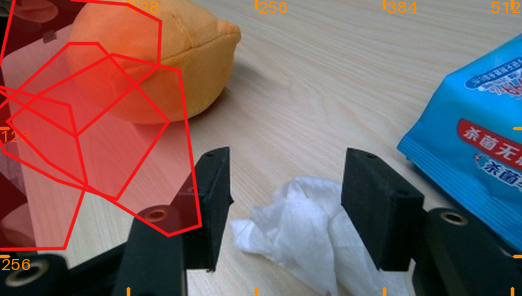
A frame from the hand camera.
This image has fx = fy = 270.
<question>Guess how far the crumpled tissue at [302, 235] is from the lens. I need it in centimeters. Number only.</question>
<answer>13</answer>
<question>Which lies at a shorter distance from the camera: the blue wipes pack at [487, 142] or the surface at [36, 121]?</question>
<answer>blue wipes pack at [487, 142]</answer>
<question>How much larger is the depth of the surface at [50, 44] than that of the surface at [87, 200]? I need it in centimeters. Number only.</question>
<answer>24</answer>
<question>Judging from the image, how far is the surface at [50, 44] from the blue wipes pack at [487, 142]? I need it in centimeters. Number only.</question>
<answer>60</answer>
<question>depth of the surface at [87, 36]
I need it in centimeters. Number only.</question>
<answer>19</answer>
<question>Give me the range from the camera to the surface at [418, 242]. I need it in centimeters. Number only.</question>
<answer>7</answer>
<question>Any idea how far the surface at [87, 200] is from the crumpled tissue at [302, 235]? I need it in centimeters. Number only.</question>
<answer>19</answer>
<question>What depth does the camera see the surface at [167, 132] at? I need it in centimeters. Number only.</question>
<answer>25</answer>
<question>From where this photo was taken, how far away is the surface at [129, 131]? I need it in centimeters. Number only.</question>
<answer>26</answer>
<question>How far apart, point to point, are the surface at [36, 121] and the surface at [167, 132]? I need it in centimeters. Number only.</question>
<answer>19</answer>
